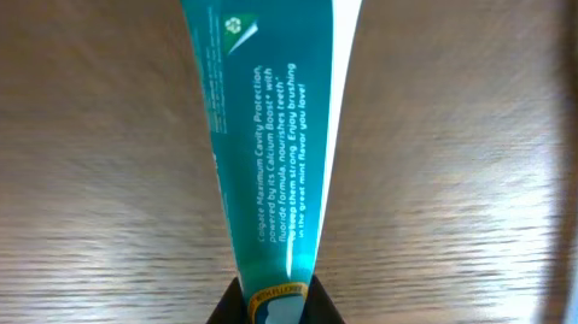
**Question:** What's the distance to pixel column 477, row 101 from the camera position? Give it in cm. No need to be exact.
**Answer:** 10

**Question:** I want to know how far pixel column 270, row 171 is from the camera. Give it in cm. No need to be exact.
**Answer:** 7

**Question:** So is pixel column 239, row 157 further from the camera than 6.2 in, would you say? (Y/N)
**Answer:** N

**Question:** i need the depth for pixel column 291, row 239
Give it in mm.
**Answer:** 72

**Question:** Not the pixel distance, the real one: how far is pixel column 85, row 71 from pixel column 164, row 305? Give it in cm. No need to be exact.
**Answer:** 8

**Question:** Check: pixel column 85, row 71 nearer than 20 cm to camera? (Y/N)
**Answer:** Y

